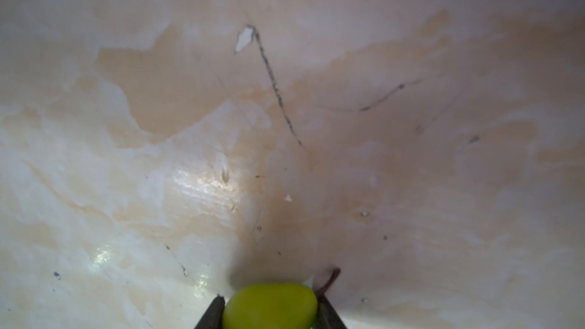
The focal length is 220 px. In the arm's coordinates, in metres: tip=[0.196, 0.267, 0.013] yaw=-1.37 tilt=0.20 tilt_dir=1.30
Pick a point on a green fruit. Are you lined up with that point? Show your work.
Green fruit: pixel (269, 314)
Where the gripper would land: (266, 306)
Offset right in the picture: about 0.004 m
Offset up in the picture: about 0.014 m, after correcting for the viewing angle (in raw pixels, the point is below the landing spot)
Picture right, in the arm's axes = (cos(yaw), sin(yaw)) = (cos(-1.37), sin(-1.37)) = (0.199, -0.980)
Picture up, in the arm's axes = (-sin(yaw), cos(yaw)) = (0.980, 0.199)
Move = offset right * picture right + offset up * picture up = 0.004 * (0.199, -0.980) + 0.014 * (0.980, 0.199) = (0.015, -0.001) m
Goal = tip + move = (0.196, 0.267) + (0.015, -0.001) = (0.211, 0.266) m
Distance to move = sqrt(0.015^2 + (-0.001)^2) = 0.015 m
Lined up (within 0.02 m)? 0.015 < 0.02, so yes
